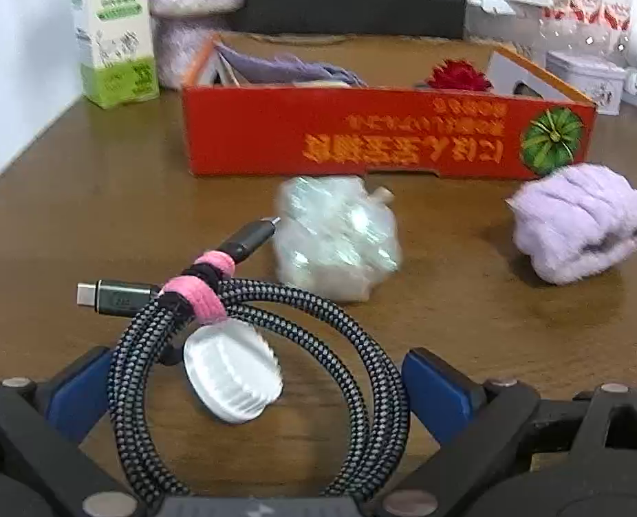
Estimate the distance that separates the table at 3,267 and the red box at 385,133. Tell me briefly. I'd say 27.5 cm.
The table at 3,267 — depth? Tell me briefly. 27.3 cm or so.
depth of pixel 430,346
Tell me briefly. Roughly 23.8 cm from the viewpoint.
